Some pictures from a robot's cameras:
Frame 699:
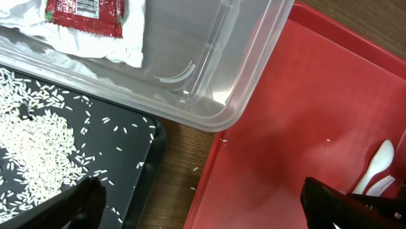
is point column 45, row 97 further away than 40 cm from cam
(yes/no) No.
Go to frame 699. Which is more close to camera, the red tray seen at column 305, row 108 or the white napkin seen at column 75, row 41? The white napkin.
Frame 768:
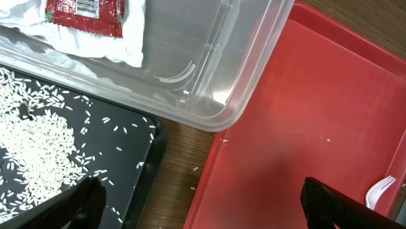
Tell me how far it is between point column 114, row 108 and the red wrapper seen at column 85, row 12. 8.7 cm.
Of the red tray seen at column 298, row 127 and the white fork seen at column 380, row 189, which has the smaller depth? The red tray.
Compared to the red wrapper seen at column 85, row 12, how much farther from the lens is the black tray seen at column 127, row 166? 4.6 cm.
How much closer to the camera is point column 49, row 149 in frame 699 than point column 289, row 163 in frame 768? 6.8 cm.
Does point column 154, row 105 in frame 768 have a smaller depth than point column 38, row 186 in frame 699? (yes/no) Yes.
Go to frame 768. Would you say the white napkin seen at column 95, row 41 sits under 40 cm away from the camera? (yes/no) Yes.
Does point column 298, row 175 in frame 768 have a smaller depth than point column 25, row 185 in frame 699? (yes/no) No.
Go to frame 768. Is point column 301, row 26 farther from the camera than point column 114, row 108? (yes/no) Yes.
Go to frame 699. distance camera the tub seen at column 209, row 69 21.9 cm.
